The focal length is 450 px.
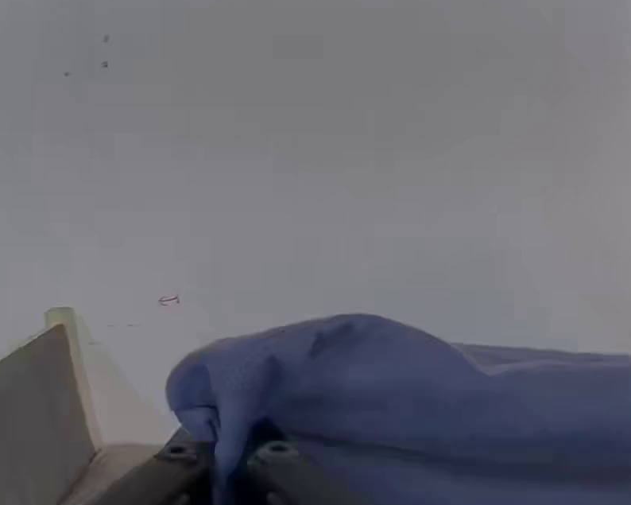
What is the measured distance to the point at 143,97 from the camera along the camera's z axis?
87.4cm

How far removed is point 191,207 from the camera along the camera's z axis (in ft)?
3.022

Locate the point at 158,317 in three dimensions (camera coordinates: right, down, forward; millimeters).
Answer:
(-351, 150, 970)

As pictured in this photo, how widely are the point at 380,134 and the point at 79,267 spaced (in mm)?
733

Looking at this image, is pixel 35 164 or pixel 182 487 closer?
pixel 182 487

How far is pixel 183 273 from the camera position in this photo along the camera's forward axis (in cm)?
95.0

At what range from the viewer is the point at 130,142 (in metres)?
0.893

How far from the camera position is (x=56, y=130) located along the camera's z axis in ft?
2.907

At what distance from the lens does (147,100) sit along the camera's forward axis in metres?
0.876

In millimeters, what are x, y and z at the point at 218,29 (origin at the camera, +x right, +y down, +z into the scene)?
(-187, -464, 846)

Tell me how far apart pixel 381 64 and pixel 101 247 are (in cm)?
72.7

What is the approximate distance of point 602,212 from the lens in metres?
0.918

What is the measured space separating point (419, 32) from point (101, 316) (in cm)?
94.6

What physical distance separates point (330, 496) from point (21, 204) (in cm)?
110.7

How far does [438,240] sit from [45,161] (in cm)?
89.5

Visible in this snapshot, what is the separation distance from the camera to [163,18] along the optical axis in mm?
839

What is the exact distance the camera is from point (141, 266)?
0.947m

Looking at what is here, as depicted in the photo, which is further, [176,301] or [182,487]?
[176,301]

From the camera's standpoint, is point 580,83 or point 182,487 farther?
point 580,83

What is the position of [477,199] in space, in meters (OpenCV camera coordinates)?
(0.341, -0.107, 0.915)

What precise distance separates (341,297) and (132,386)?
0.549 metres
